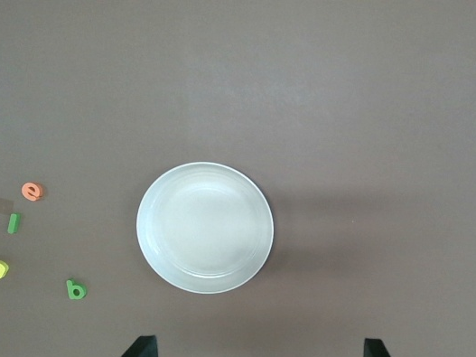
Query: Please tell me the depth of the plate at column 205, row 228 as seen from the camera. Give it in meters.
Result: 0.530
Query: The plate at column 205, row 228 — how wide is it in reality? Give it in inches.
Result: 7.8
